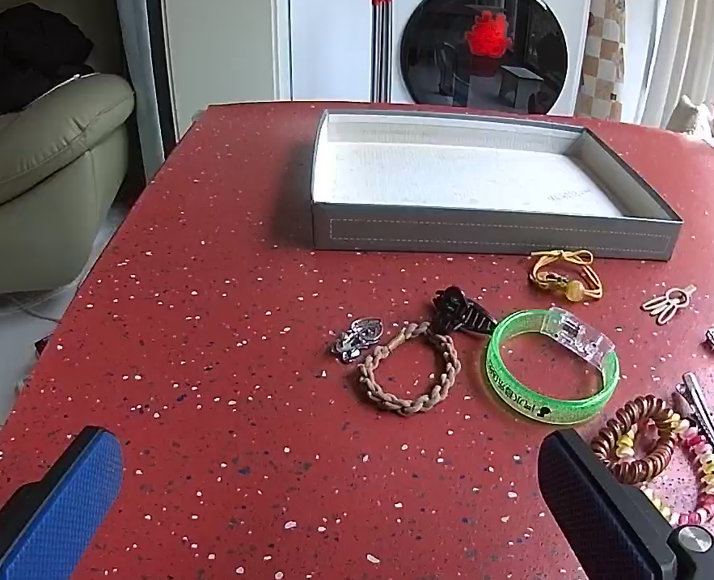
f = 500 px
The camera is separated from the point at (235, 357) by 26.5 centimetres.
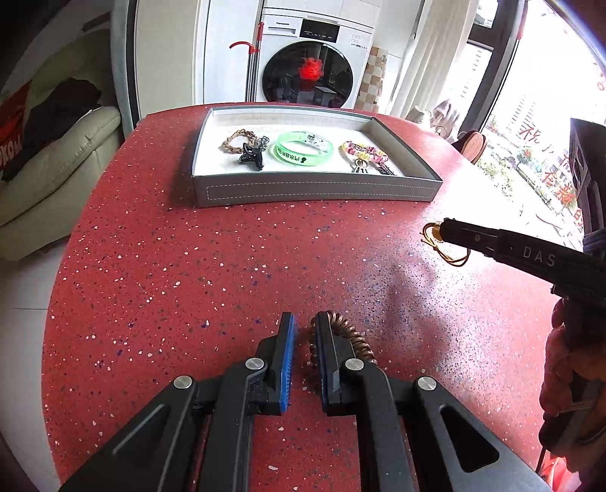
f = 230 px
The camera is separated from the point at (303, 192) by 22.1 centimetres.
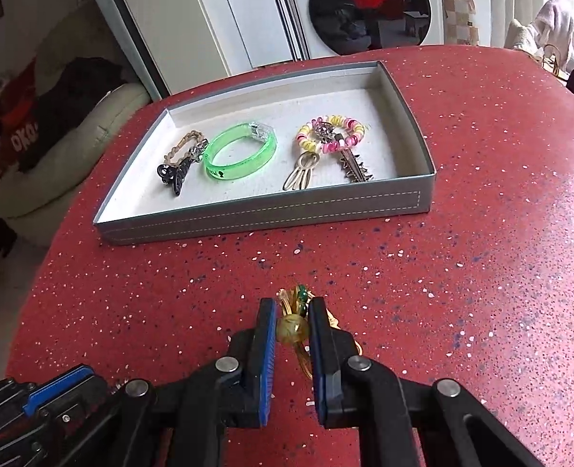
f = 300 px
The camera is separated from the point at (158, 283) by 22.0 centimetres.
